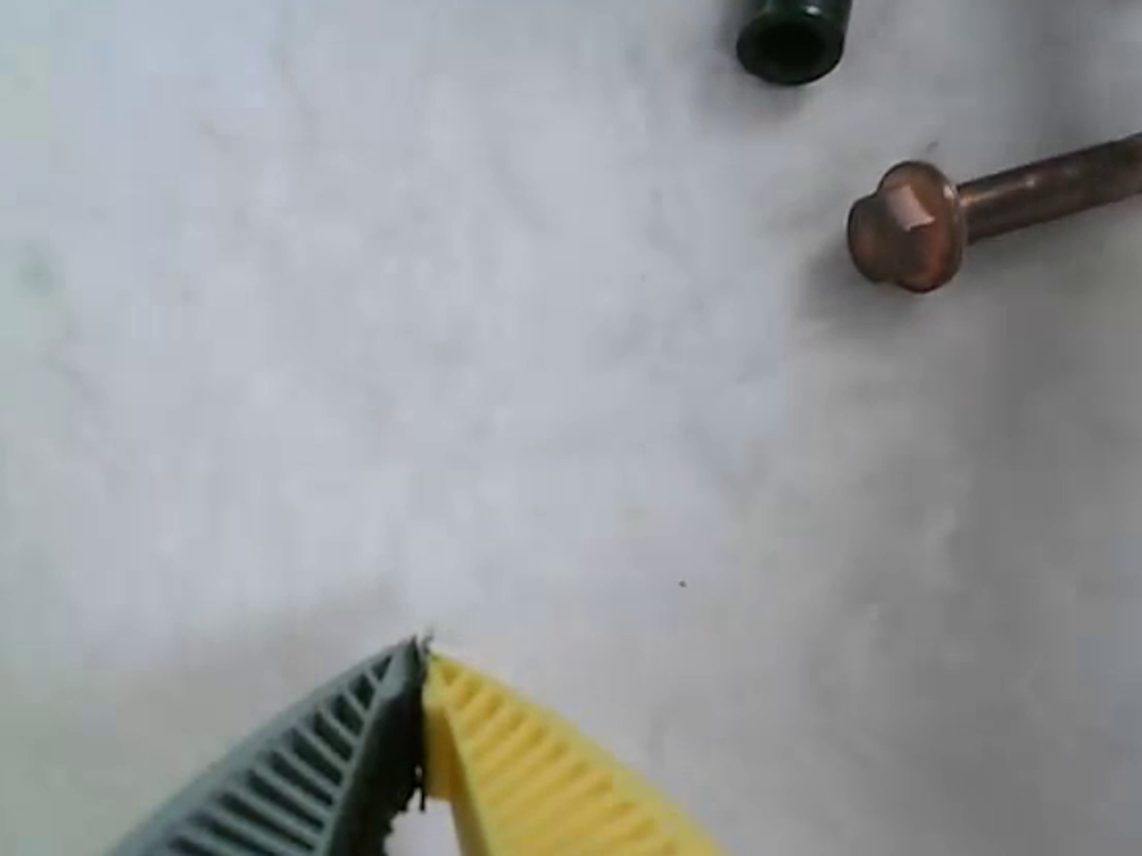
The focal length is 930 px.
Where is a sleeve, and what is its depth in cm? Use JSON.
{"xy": [795, 21], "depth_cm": 16.2}
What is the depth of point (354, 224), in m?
0.166
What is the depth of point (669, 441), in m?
0.154
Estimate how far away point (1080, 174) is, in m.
0.154
